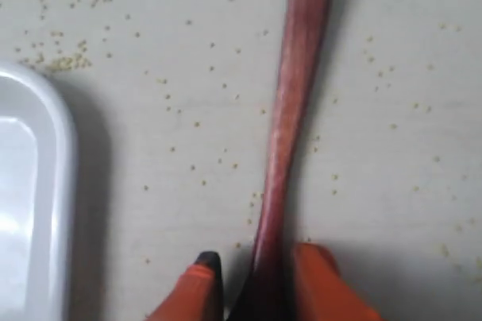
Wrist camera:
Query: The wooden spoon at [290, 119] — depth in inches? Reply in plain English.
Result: 4.8in.
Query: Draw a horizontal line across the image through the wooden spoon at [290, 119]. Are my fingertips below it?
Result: Yes.
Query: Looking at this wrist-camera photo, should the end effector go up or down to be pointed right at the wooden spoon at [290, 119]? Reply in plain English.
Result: Direction: up.
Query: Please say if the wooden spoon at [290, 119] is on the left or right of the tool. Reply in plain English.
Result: Right, no doubt.
